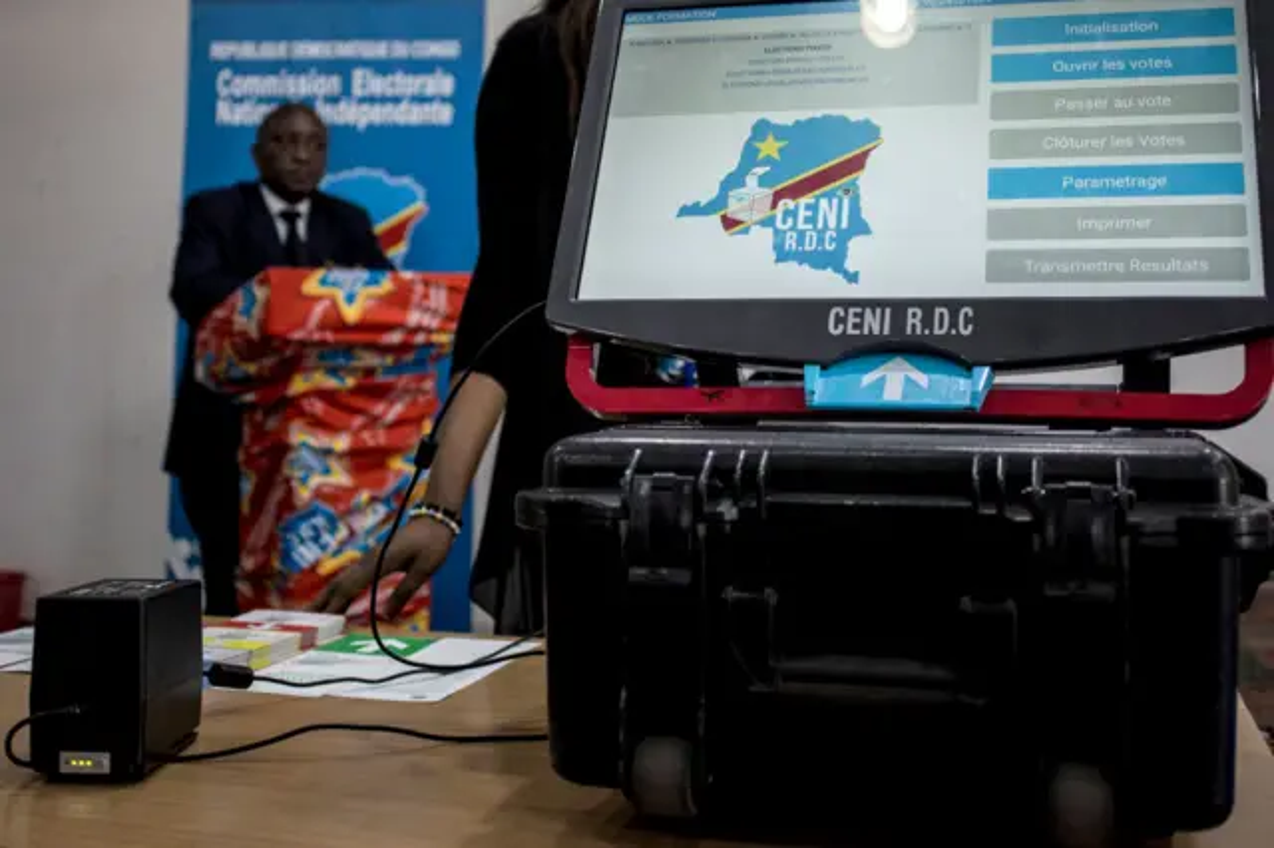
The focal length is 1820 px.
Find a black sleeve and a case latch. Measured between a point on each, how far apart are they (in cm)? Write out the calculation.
Black sleeve: at (504, 219), depth ≈ 194.8 cm
Case latch: at (1081, 532), depth ≈ 106.7 cm
Difference across the image ≈ 49.1 cm
Depth difference = 194.8 − 106.7 = 88.1 cm
Total distance = √(difference across the image² + depth difference²) = √(49.1² + 88.1²) = 100.9 cm
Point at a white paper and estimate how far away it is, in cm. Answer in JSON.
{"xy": [387, 669], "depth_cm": 154.5}
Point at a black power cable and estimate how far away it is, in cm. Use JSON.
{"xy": [351, 727], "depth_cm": 134.7}
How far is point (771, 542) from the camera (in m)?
1.116
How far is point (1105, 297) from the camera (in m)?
1.212
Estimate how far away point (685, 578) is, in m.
1.117
